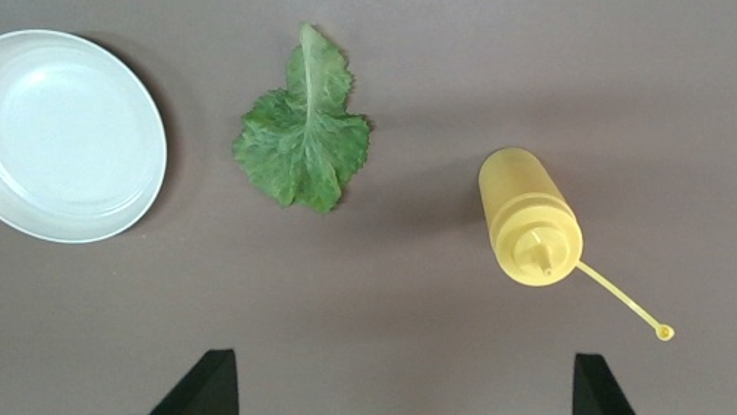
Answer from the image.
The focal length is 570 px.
From where the picture was taken, the yellow mustard bottle is about 15.5 inches away.
From where the picture was taken, the lettuce leaf is about 20.7 inches away.
The planar move that aligns the end effector with the lettuce leaf is 4.7 inches left and 1.5 inches up.
To line up with the yellow mustard bottle, the gripper must shift right.
